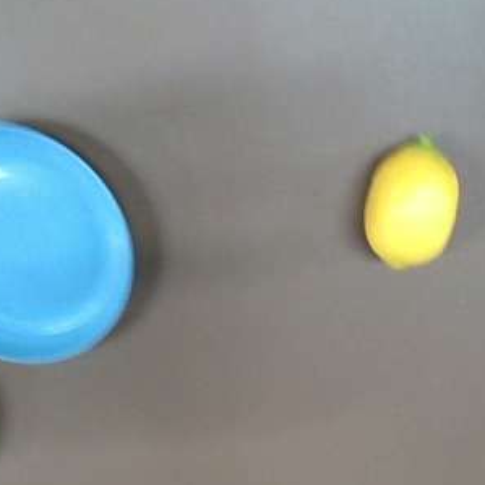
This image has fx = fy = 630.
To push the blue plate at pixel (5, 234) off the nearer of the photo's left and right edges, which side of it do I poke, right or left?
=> right
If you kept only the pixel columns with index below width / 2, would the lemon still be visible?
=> no
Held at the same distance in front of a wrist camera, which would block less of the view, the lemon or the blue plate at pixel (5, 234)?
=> the lemon
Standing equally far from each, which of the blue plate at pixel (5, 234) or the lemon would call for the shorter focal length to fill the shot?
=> the blue plate
